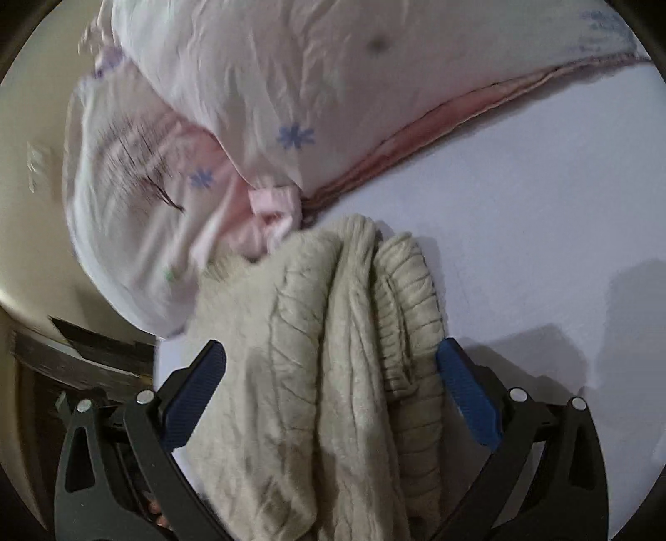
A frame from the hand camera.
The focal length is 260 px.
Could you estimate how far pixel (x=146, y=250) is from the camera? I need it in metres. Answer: 0.25
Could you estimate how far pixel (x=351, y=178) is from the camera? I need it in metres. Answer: 0.19
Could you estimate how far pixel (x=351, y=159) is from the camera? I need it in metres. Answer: 0.17
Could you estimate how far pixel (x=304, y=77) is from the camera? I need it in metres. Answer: 0.11
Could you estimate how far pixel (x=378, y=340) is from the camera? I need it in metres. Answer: 0.12
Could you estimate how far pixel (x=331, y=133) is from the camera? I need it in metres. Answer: 0.14
